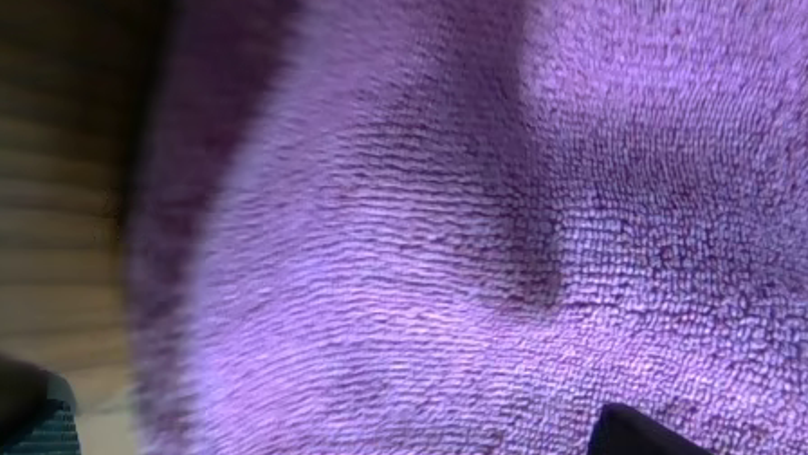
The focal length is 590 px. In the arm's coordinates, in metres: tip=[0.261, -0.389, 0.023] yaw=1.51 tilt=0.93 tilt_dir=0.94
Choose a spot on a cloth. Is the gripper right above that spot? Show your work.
Cloth: at (520, 197)
Going straight down, the gripper lands at: (229, 347)
Offset right in the picture ≈ 0.055 m
Offset up in the picture ≈ 0.011 m
Picture right, in the arm's axes = (cos(yaw), sin(yaw)) = (cos(1.51), sin(1.51)) = (0.061, 0.998)
Picture up, in the arm's axes = (-sin(yaw), cos(yaw)) = (-0.998, 0.061)
Move = offset right × picture right + offset up × picture up = 0.055 × (0.061, 0.998) + 0.011 × (-0.998, 0.061) = (-0.008, 0.056) m
Goal = tip + move = (0.261, -0.389) + (-0.008, 0.056) = (0.253, -0.333) m
Distance to move = √((-0.008)² + 0.056²) = 0.057 m
Lined up (within 0.02 m)? 0.057 ≥ 0.02, so no
